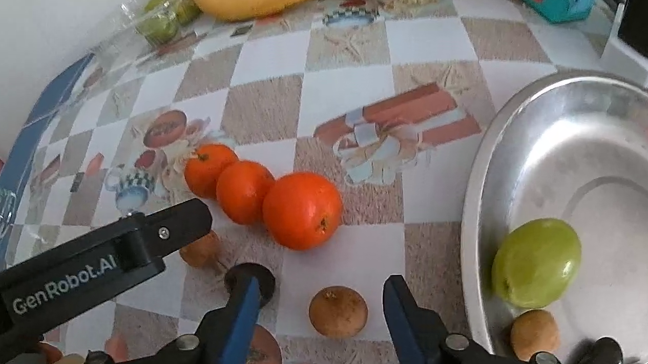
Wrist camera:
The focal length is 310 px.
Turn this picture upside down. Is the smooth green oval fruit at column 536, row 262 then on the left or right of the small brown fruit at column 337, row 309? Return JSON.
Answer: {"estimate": "left"}
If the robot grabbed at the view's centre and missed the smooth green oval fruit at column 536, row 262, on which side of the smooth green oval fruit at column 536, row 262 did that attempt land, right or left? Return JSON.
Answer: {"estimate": "left"}
